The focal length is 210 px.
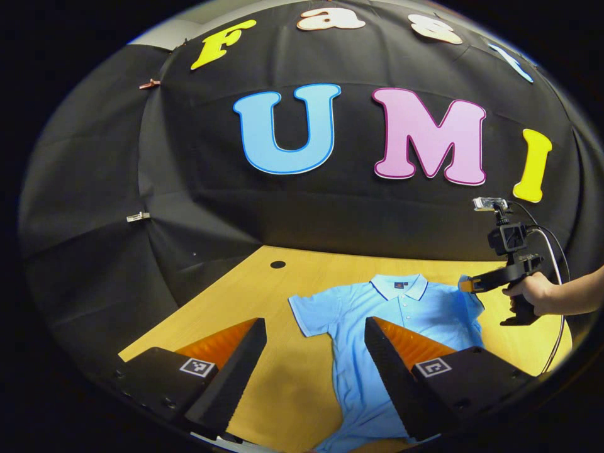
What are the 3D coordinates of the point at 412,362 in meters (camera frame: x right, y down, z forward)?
(0.056, 0.081, 0.070)

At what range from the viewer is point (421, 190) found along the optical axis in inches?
18.86

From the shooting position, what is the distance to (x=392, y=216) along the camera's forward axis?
550mm

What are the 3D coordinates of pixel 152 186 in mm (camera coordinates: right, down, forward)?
(-581, -177, 607)

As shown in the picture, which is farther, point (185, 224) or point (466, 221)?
point (185, 224)

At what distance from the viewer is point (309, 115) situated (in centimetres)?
48.2

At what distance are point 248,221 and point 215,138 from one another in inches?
14.31

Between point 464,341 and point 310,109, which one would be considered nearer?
point 464,341

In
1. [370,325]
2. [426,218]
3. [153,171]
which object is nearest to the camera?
[370,325]

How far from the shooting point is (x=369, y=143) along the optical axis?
1.541ft

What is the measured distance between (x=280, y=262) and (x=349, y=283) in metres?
0.246

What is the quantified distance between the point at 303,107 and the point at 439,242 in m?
0.626

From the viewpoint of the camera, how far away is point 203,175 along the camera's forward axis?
658 millimetres

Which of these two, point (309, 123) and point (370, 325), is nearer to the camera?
point (370, 325)

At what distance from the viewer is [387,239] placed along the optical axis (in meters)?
0.599

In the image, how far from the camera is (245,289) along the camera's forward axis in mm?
520

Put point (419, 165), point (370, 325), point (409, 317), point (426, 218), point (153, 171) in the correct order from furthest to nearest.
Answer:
point (153, 171), point (426, 218), point (419, 165), point (409, 317), point (370, 325)

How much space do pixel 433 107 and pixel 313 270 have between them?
0.655 m

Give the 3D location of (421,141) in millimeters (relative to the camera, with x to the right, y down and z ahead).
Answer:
(309, -257, 417)

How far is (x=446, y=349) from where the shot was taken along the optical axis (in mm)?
73

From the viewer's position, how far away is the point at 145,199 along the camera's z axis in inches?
23.28

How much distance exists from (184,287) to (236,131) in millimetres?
717

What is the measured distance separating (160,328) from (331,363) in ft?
1.333
